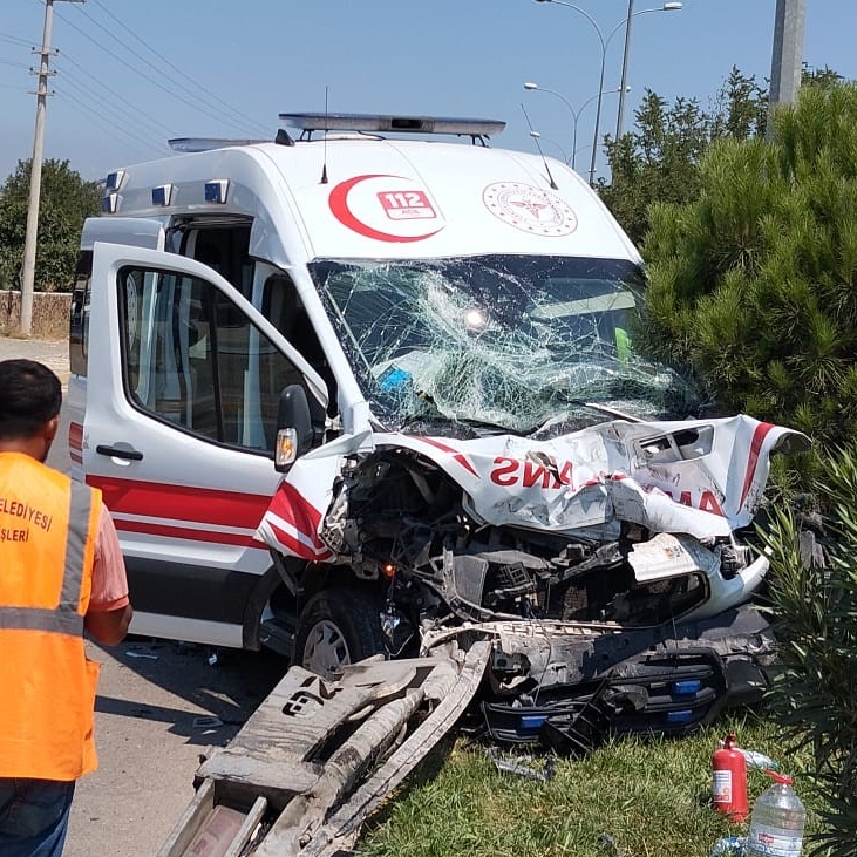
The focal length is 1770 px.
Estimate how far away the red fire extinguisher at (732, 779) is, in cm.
633.2
